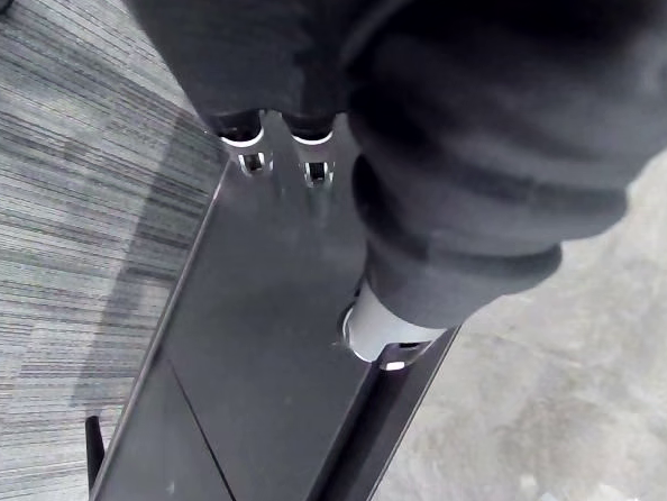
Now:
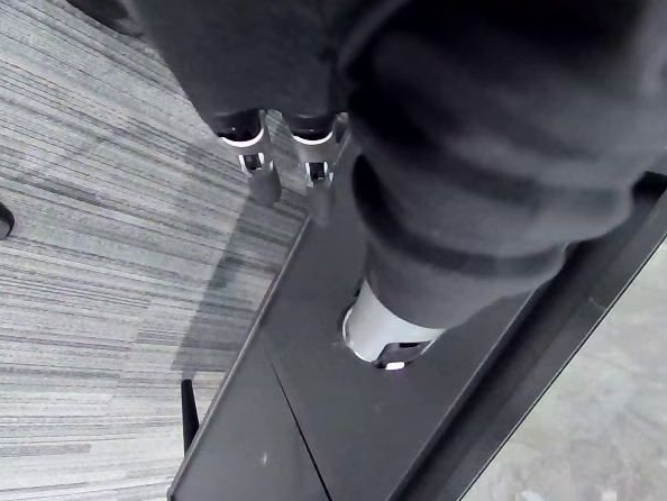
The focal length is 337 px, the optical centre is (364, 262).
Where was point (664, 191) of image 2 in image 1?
hidden
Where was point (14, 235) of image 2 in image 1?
out of view
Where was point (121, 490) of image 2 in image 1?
out of view
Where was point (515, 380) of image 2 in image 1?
hidden
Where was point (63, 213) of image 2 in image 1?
out of view
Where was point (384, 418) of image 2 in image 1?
[293, 410]
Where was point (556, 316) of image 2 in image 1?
hidden
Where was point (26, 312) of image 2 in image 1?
out of view
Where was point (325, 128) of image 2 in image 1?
on the gripper
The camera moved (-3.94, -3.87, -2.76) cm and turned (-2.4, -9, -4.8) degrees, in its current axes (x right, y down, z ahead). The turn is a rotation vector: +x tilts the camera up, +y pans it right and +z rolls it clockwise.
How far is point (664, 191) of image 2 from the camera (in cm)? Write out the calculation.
Same point in image 1: hidden, so can't triangulate
Depth by eye ≈ 19.1 cm
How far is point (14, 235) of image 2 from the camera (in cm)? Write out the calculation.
Same point in image 1: out of view, so can't triangulate
Depth by eye ≈ 51.3 cm
